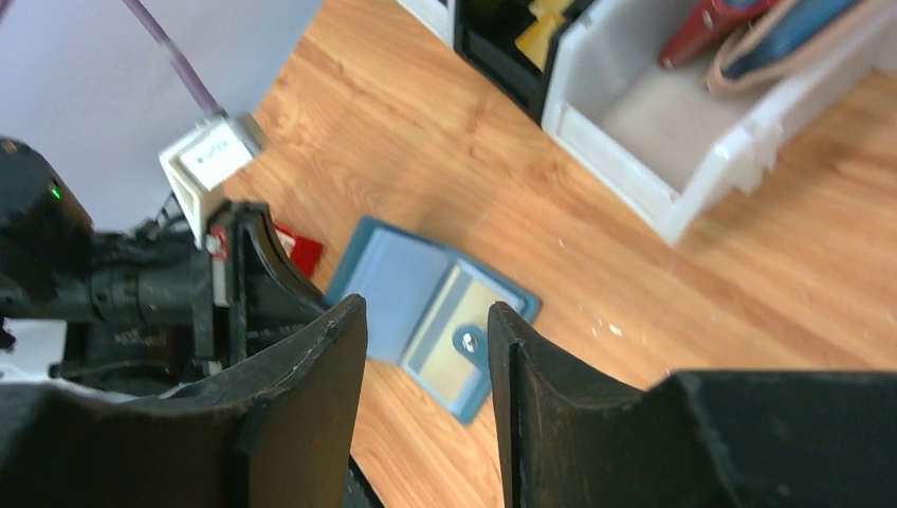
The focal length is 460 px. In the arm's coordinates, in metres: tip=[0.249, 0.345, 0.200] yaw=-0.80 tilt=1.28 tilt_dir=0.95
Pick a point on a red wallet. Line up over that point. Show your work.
Red wallet: pixel (720, 20)
Where the gripper would land: (582, 360)
Offset right in the image ~ 0.108 m
Offset up in the image ~ 0.146 m
Image right, in the arm's axes = (cos(yaw), sin(yaw)) = (cos(-0.80), sin(-0.80)) = (0.697, -0.717)
Image up, in the arm's axes = (-sin(yaw), cos(yaw)) = (0.717, 0.697)
Move = offset right * image right + offset up * image up = 0.108 * (0.697, -0.717) + 0.146 * (0.717, 0.697) = (0.180, 0.024) m
Goal = tip + move = (0.249, 0.345) + (0.180, 0.024) = (0.429, 0.369) m
Distance to move = sqrt(0.180**2 + 0.024**2) = 0.182 m
Already lined up (within 0.02 m)? 0.182 >= 0.02, so no
